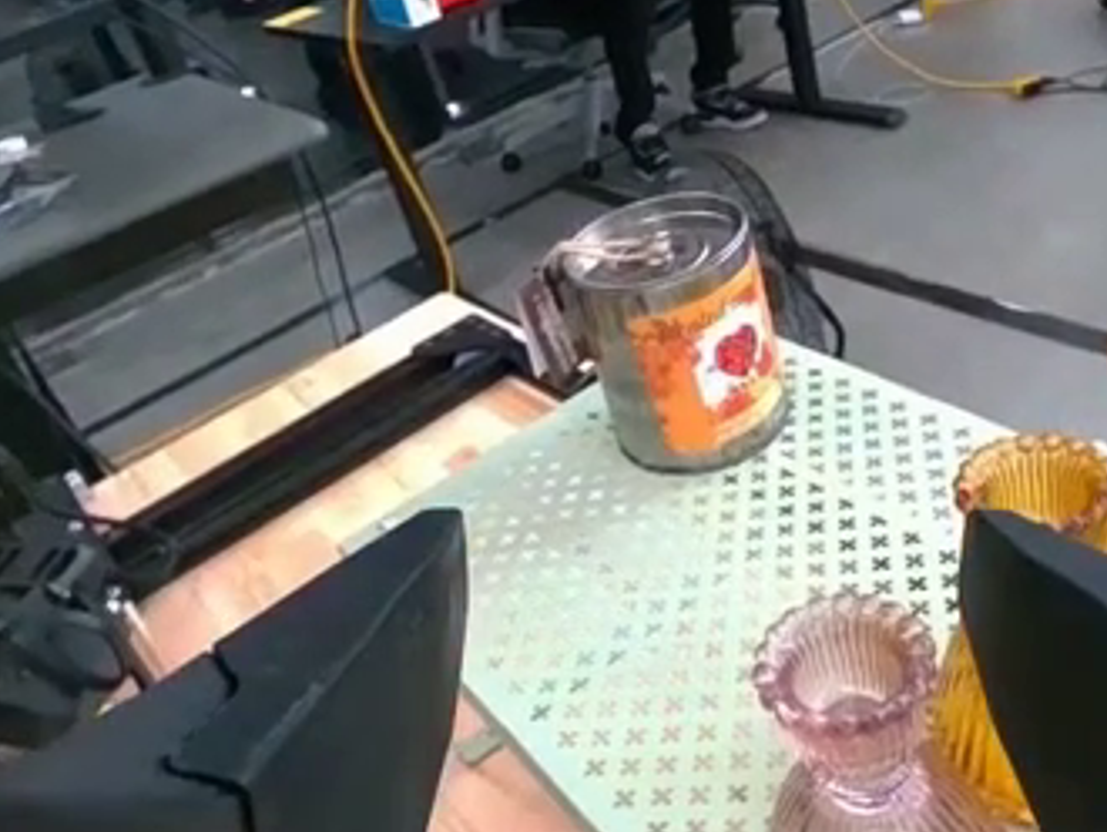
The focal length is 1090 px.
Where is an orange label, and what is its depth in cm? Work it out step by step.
Position in the image: (702, 343)
Endpoints: (645, 384), (775, 339)
Apparent span = √((775 − 645)² + (384 − 339)²) = 138 px
Real span ≈ 5.6 cm
Depth = focal length × real span / apparent span = 1090 × 5.6 / 138 = 44.2 cm
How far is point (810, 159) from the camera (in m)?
3.129
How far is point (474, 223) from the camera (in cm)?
332.4
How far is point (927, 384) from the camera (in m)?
2.078
